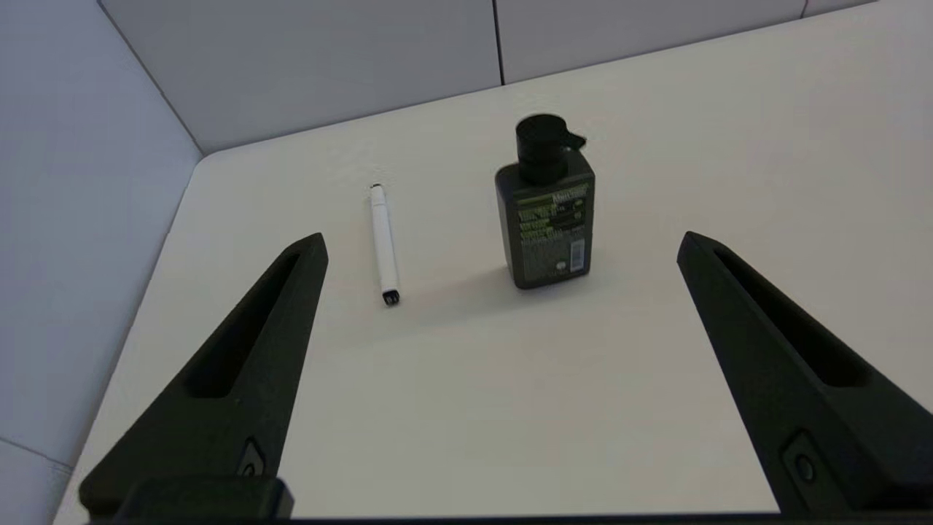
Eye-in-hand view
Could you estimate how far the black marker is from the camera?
431 mm.
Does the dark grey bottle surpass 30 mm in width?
Yes.
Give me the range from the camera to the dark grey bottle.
319 mm.
